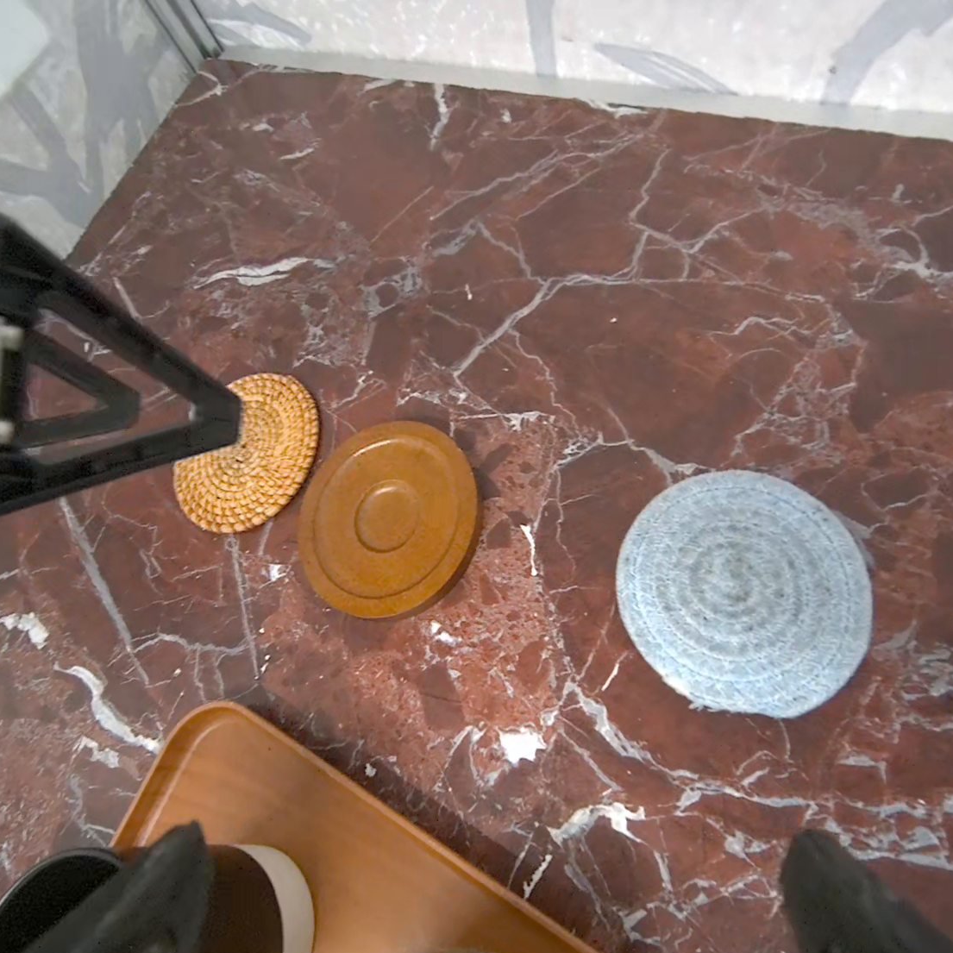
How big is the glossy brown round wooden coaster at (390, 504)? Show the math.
True size ~ 10.6 cm
Edge pixels: (389, 423), (389, 616)
Apparent size = 616 - 423 = 193 px
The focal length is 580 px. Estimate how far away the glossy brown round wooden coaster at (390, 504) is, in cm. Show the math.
Distance from the camera = focal length * true size / apparent size = 580 * 10.6 / 193 = 31.9 cm
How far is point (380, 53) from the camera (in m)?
0.507
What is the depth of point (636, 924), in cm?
24.0
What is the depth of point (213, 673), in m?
0.337
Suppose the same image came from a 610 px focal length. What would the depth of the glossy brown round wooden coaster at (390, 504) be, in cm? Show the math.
Distance from the camera = focal length * true size / apparent size = 610 * 10.6 / 193 = 33.5 cm
